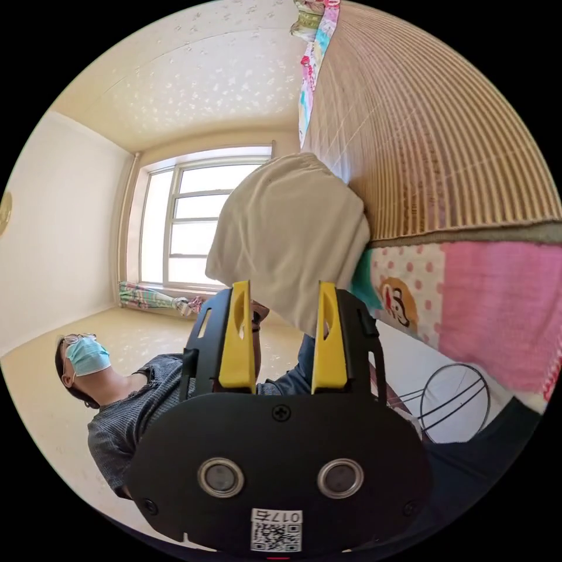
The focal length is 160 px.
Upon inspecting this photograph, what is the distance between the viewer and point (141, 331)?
1319 millimetres

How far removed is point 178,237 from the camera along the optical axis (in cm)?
192.7

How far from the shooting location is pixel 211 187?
5.965ft

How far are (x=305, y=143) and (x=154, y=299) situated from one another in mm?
2221

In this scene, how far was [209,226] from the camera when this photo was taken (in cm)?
188.8

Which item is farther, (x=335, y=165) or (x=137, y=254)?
(x=137, y=254)

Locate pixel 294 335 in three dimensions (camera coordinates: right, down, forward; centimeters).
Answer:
(13.4, 50.6, 167.3)

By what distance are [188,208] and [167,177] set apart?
29.76 inches

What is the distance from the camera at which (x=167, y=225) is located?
187.6cm

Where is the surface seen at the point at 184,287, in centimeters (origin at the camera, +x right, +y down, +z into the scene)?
(-130.2, -0.1, 198.2)

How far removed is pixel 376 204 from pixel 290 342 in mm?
1496

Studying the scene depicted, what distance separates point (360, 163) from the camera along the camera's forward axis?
235 mm

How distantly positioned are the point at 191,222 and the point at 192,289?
0.88m

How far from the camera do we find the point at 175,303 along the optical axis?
168.6 centimetres

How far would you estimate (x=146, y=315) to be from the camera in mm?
1708

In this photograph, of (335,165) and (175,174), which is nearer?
(335,165)

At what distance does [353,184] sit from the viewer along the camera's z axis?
0.902ft

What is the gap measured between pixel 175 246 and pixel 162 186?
3.352 feet

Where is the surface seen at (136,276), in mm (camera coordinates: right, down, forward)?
(-2356, -180, 2037)

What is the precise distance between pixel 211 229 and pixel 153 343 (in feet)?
4.78
